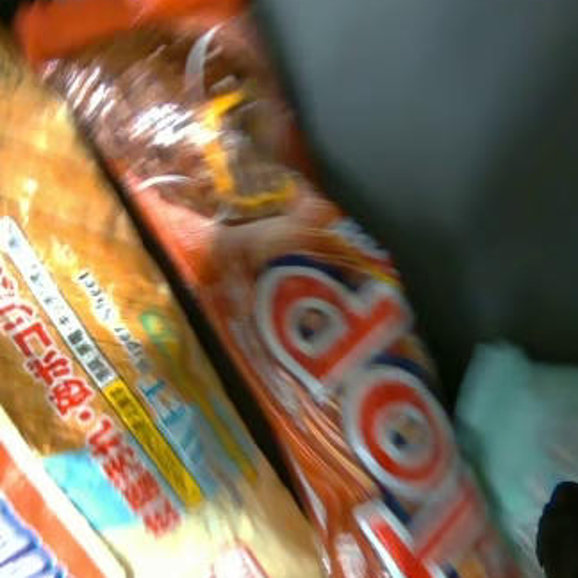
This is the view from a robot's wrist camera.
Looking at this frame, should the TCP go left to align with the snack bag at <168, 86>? Yes
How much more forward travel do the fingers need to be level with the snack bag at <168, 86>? ~7.0 centimetres
